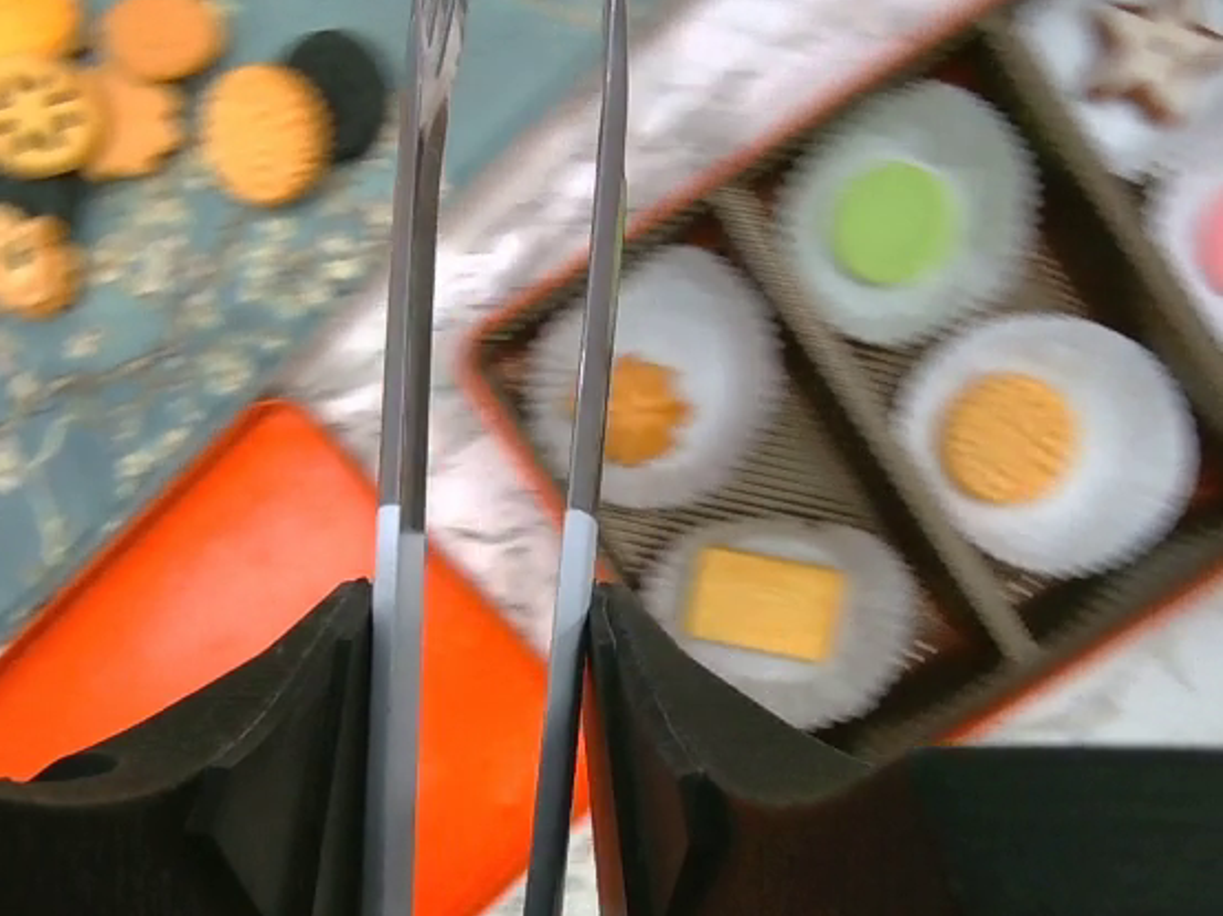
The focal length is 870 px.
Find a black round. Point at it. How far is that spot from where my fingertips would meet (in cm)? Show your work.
Where the fingertips would meet: at (484, 601), depth ≈ 14.9 cm
Black round: at (336, 87), depth ≈ 32.1 cm
Ahead = object depth - fingertip depth = 32.1 - 14.9 = 17.2 cm
Right of the fingertips ≈ -6.3 cm
Down from the fingertips ≈ -17.0 cm
Total distance = sqrt(ahead^2 + right^2 + down^2) = sqrt(17.2^2 + (-6.3)^2 + (-17.0)^2) = 25.0 cm
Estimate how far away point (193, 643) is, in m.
0.35
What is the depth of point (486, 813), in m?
0.34
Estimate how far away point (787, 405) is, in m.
0.32
